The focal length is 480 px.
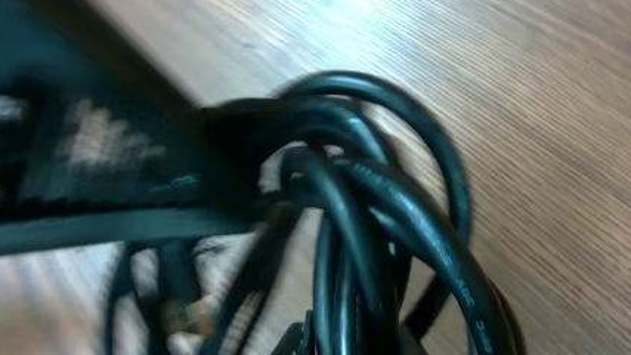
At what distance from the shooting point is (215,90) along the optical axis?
33.4 cm

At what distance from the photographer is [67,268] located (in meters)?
0.373

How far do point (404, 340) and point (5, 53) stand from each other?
0.095m

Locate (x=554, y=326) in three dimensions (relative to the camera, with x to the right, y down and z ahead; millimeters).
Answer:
(115, 71, 220)

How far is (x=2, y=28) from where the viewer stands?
9.7 centimetres

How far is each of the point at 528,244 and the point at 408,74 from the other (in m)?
0.114

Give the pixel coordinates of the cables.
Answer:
(350, 277)

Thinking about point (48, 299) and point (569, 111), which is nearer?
point (569, 111)

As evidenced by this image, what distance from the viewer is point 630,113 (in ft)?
0.717

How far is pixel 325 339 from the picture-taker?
0.091 m

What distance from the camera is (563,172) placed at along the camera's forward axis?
22.8 cm

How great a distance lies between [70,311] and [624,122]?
0.381 meters

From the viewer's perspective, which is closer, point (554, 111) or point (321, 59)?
point (554, 111)

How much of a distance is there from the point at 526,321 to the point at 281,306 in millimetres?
137

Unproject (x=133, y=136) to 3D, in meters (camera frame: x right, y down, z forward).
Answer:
(-0.043, -0.010, 0.116)

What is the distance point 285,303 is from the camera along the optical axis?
0.286 m

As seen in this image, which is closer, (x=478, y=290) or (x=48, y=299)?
(x=478, y=290)

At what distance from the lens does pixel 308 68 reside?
30.3 cm
